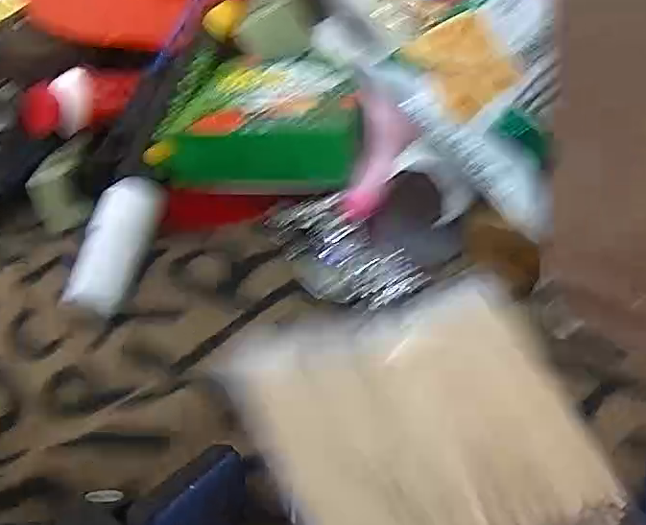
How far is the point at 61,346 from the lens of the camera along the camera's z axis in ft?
0.667

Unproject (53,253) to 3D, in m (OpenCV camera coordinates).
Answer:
(-0.096, -0.004, 0.242)

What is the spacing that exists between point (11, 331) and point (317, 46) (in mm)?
148

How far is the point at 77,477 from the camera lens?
0.163 m

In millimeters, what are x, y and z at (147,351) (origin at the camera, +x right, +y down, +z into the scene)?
(-50, 24, 197)

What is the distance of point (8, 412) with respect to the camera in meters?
0.185

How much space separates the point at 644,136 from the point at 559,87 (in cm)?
2.1

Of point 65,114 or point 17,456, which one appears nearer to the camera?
point 17,456

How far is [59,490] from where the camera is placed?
0.161 metres

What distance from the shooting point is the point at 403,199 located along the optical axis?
0.200m

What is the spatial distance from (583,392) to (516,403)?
0.025 m

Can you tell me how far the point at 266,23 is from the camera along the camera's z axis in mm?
256

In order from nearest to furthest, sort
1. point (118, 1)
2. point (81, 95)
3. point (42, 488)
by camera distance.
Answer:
point (42, 488) → point (81, 95) → point (118, 1)

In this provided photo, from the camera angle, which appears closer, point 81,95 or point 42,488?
point 42,488

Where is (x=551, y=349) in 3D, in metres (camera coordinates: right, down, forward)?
(0.058, 0.022, 0.176)

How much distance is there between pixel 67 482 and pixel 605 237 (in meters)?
0.143

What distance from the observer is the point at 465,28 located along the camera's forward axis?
19.0 centimetres

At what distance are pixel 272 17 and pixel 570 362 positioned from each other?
6.48 inches

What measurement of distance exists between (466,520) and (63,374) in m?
0.121

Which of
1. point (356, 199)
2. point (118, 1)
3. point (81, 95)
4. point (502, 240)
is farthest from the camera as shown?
point (118, 1)

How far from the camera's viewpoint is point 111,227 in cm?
21.6

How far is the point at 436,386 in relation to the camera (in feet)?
0.508

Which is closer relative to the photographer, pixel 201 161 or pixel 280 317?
pixel 280 317
